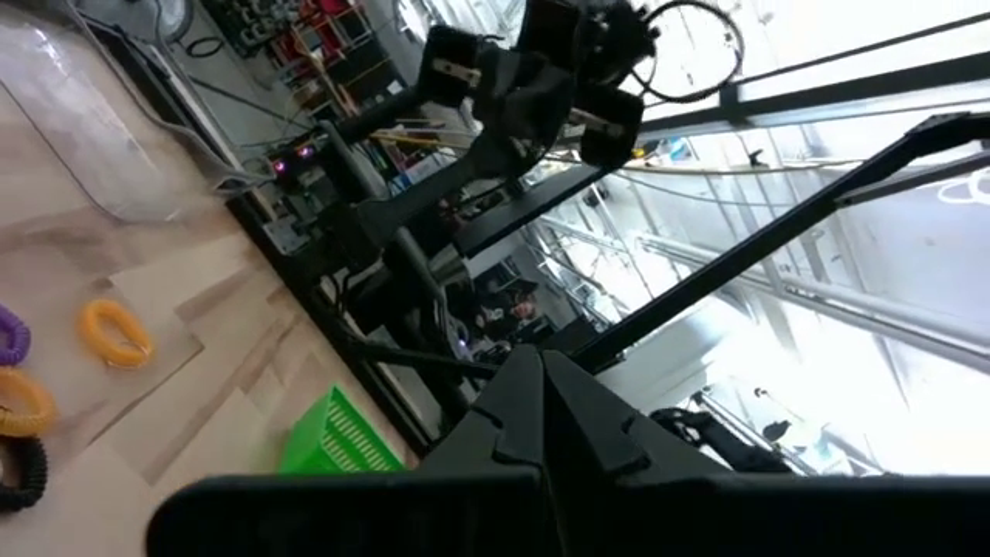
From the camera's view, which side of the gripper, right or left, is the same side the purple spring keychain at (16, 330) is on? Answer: Left.
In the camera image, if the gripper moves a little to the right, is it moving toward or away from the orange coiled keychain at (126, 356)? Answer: Away from.
